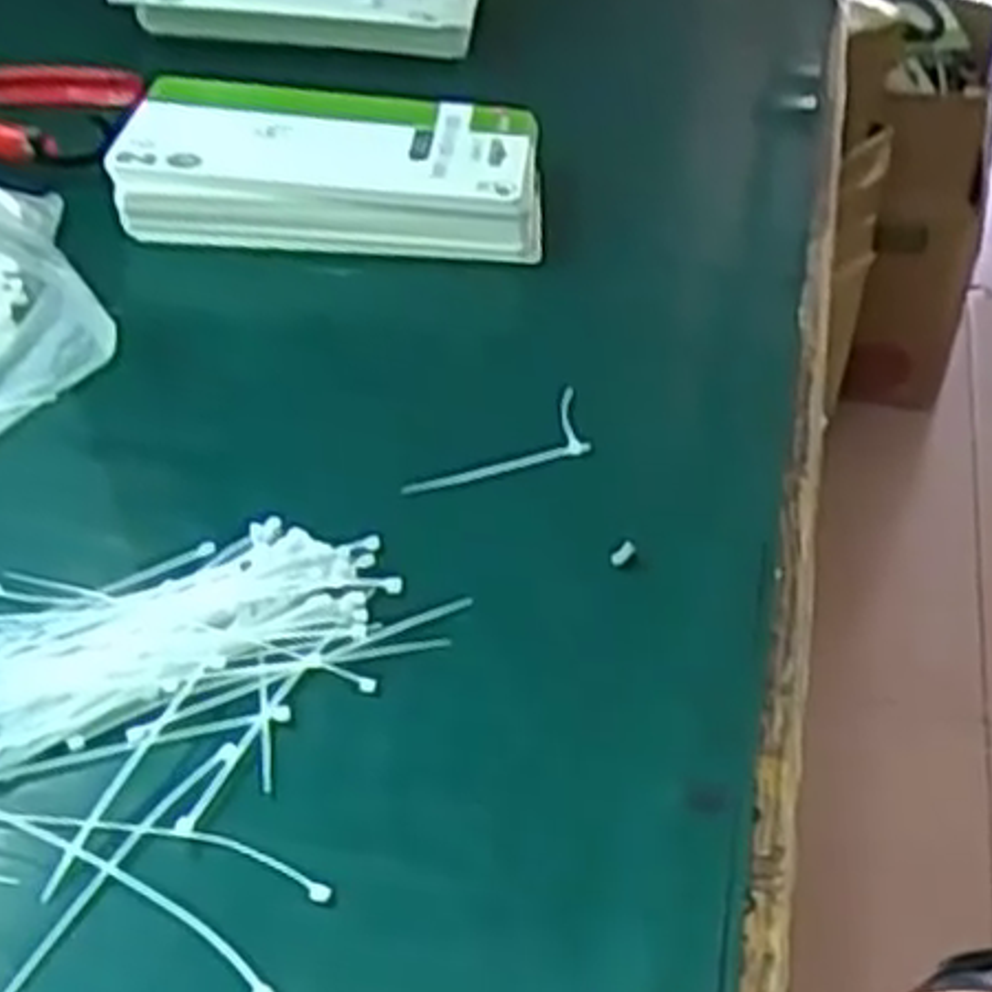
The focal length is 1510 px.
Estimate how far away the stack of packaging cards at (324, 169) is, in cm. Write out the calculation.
Edge pixels: (103, 157), (539, 182)
Real size ≈ 20.1 cm
Size in the image = √((539 − 103)² + (182 − 157)²) = 437 px
Distance from the camera = focal length × real size ÷ size in the image = 1510 × 20.1 ÷ 437 = 69.5 cm
